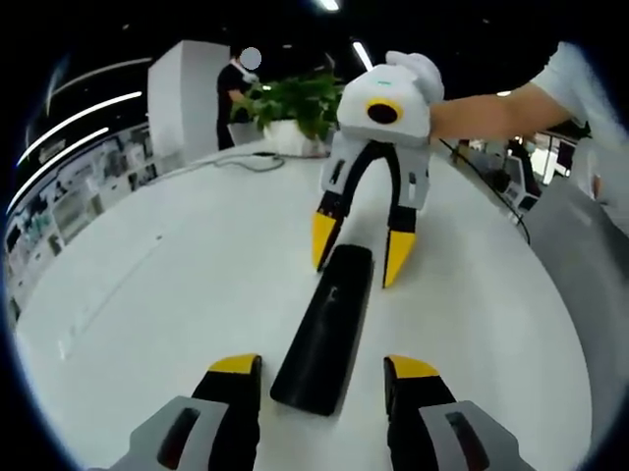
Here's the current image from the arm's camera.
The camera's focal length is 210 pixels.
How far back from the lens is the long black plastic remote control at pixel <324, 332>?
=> Approx. 5.1 inches.
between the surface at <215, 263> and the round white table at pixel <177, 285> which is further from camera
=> The surface at <215, 263>.
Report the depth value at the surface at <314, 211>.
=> Approx. 11.5 inches.
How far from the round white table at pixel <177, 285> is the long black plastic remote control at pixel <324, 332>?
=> Approx. 6.2 inches.
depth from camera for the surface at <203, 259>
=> Approx. 8.1 inches.
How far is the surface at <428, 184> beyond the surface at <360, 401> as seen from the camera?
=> Approx. 2.6 inches.
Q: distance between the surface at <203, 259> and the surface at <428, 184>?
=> Approx. 9.6 inches.
